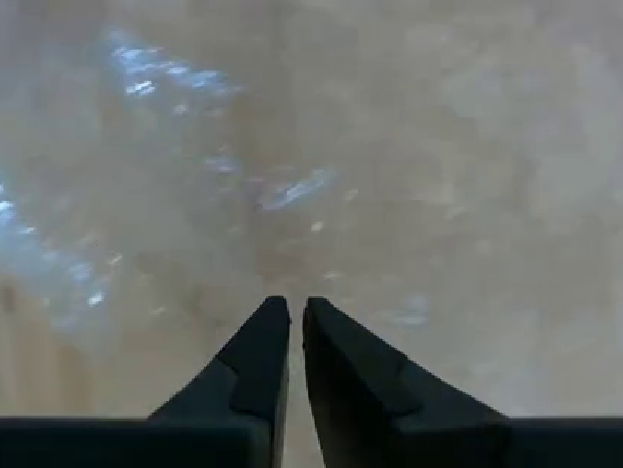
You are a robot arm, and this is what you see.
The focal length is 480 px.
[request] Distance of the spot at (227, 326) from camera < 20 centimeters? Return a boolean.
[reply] true
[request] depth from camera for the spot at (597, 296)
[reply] 15.0 centimeters
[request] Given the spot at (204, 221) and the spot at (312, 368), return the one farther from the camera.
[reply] the spot at (204, 221)
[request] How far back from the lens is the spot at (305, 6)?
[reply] 14.4 centimeters
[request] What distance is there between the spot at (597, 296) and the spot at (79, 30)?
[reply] 17.3 centimeters
